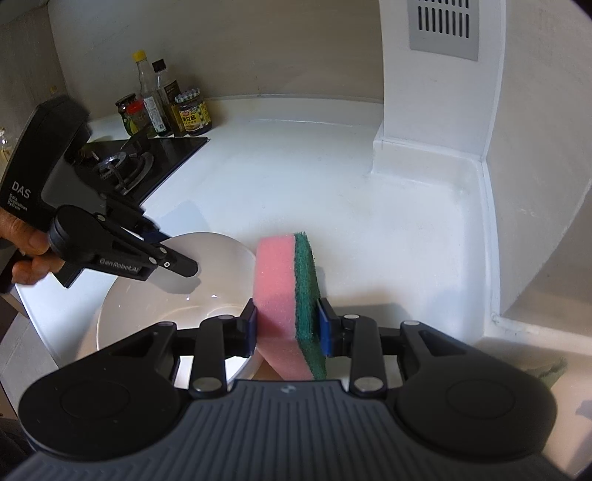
From this vantage point, how far off is the spot at (238, 269)? Answer in a sentence.
=> Measured from the camera, the spot at (238, 269) is 0.208 m away.
Work out whether the spot at (477, 385) or the spot at (113, 141) is the more distant one. Answer in a sentence.
=> Checking the spot at (477, 385) against the spot at (113, 141), the farther from the camera turns out to be the spot at (113, 141).
depth of the spot at (365, 288)
Answer in a sentence.
=> From the lens, the spot at (365, 288) is about 0.254 m away.
Can you tell how far the spot at (353, 41) is from the camera? Answer in a sentence.
=> The distance between the lens and the spot at (353, 41) is 0.349 m.
Tell me if the spot at (160, 276) is farther away than the spot at (441, 132). Return a boolean.
=> false
